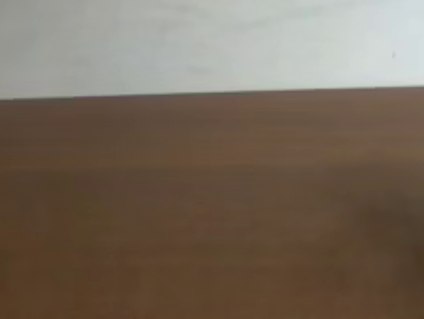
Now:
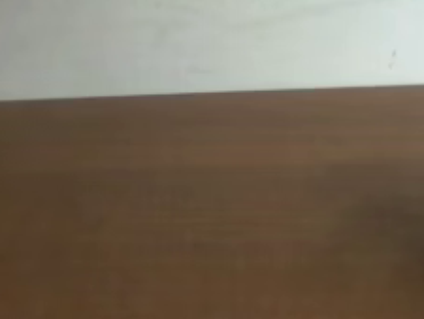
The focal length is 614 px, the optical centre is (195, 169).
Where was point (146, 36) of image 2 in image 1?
[145, 36]
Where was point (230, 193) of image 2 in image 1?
[230, 193]
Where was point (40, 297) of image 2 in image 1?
[39, 296]
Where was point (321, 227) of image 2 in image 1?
[320, 228]
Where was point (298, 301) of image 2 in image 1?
[297, 301]
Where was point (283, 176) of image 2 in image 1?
[282, 176]
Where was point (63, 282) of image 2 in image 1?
[61, 281]
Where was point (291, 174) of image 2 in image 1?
[290, 175]
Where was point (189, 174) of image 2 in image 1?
[188, 174]
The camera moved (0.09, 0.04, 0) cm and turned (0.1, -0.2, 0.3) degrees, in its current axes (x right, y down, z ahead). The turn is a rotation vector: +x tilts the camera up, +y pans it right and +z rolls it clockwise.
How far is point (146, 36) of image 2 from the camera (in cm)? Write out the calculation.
Same point in image 1: (145, 36)
Lens distortion: small
With the camera's turn undone = (145, 36) rotated by (-0.1, 0.2, -0.3) degrees = (146, 37)
Parallax in y = 37 - 36 = 1 px, too small to triangulate
Depth: about 60.7 cm
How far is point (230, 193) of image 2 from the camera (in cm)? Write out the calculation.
Same point in image 1: (230, 193)
Lens distortion: small
With the camera's turn undone = (230, 193) rotated by (-0.1, 0.2, -0.3) degrees = (232, 194)
Parallax in x = 232 - 230 = 2 px, too small to triangulate
Depth: about 46.1 cm
